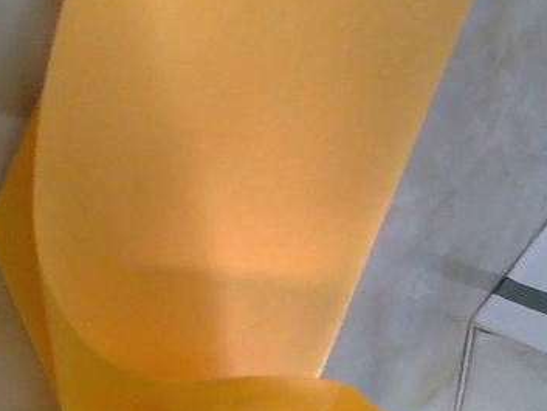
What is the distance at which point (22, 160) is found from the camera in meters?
0.067

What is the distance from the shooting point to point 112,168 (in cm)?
7.7

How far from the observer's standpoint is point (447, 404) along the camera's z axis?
256 millimetres

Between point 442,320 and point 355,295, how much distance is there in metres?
0.075

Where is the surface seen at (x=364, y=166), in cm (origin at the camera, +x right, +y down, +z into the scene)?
(1.8, -0.8, 12.9)

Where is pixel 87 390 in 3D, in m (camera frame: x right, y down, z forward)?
(-0.026, 0.025, 0.081)

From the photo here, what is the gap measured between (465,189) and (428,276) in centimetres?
2.8

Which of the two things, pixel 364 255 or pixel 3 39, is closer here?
pixel 3 39

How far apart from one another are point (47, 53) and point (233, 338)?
6.2 cm

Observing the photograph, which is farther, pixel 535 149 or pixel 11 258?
pixel 535 149

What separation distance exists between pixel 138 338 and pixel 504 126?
15.2cm

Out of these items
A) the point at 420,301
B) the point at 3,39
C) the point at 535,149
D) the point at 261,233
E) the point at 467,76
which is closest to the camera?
the point at 3,39

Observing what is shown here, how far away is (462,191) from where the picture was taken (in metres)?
0.190

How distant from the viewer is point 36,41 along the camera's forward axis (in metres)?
0.065

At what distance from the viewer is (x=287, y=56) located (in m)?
0.099

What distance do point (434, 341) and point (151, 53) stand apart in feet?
0.549

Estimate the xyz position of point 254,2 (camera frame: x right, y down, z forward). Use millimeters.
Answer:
(-3, -29, 90)

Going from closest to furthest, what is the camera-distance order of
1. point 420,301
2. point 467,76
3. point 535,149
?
point 467,76
point 420,301
point 535,149

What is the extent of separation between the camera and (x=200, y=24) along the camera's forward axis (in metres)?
0.083

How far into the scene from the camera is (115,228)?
3.13 inches

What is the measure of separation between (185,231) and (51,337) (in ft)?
0.082

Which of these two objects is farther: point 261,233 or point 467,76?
point 467,76

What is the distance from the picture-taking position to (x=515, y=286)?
0.258m
